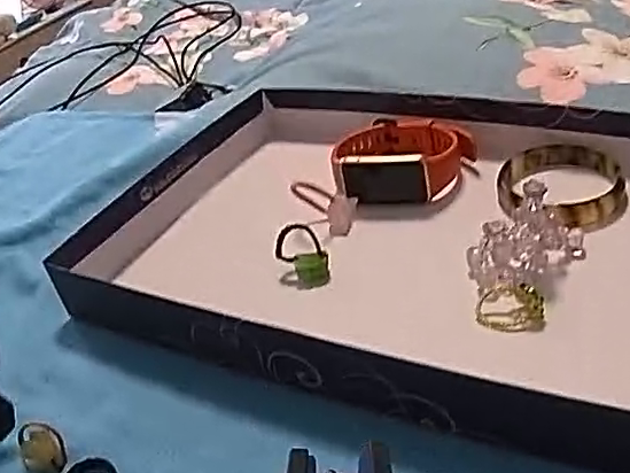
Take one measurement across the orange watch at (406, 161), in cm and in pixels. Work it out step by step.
Physical size ~ 6.8 cm
Edges: (333, 161), (471, 161)
Size in the image = 471 - 333 = 138 px
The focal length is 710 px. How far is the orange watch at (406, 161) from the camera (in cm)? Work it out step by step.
Depth = focal length * physical size / size in the image = 710 * 6.8 / 138 = 35.0 cm
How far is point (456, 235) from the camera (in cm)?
31.2
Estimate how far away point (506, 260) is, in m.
0.28
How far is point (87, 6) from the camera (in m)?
2.35
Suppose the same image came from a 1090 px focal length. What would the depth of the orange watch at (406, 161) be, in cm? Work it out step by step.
Depth = focal length * physical size / size in the image = 1090 * 6.8 / 138 = 53.7 cm
